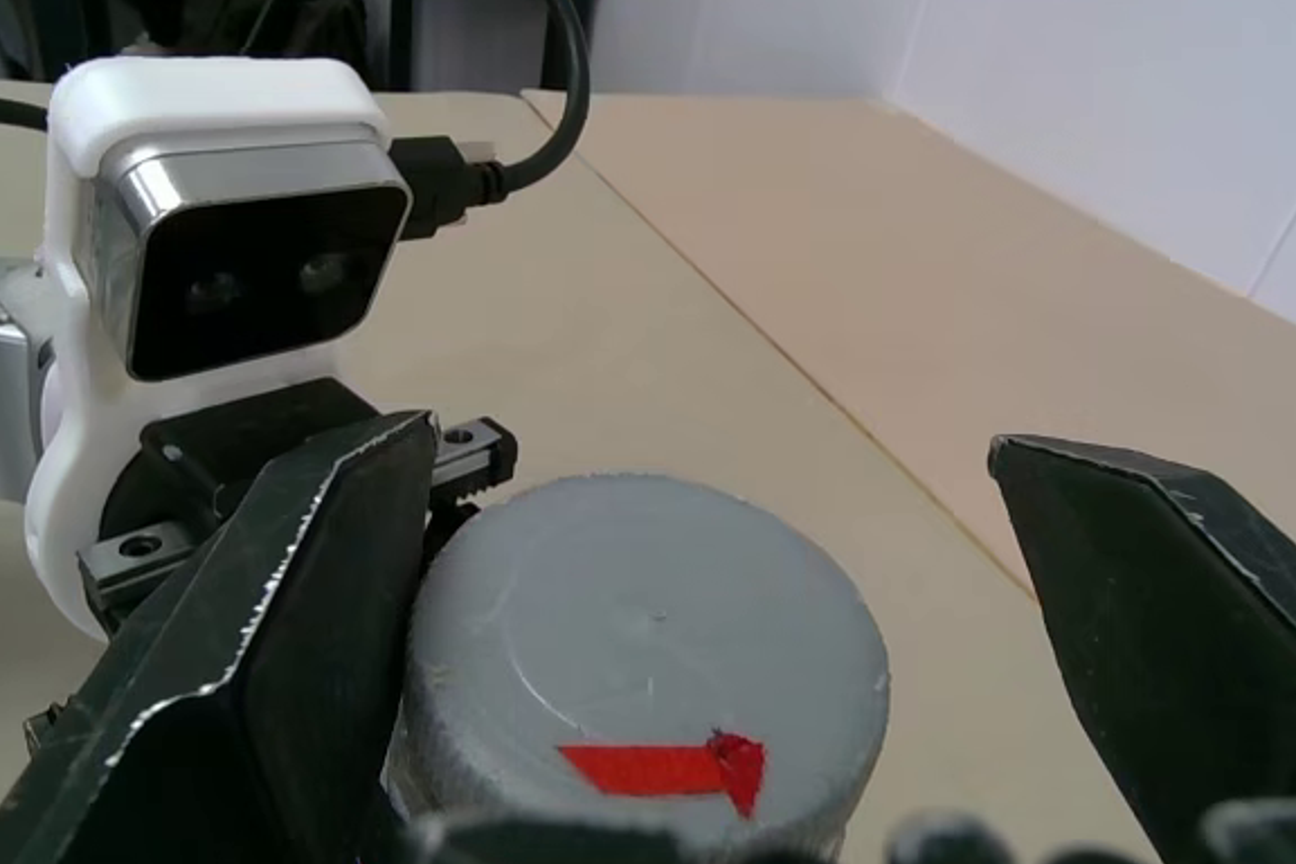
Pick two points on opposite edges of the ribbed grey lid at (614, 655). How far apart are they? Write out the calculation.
True span ≈ 4.3 cm
Edge pixels: (413, 627), (890, 694)
Apparent span = sqrt((890 - 413)^2 + (694 - 627)^2) = 482 px
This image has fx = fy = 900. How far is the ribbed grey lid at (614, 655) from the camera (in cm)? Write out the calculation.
Depth = focal length * true span / apparent span = 900 * 4.3 / 482 = 8.0 cm
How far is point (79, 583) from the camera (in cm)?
15.7
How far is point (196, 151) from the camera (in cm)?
12.1
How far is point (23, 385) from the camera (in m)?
0.177
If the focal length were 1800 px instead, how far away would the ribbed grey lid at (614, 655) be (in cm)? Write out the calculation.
Depth = focal length * true span / apparent span = 1800 * 4.3 / 482 = 16.1 cm
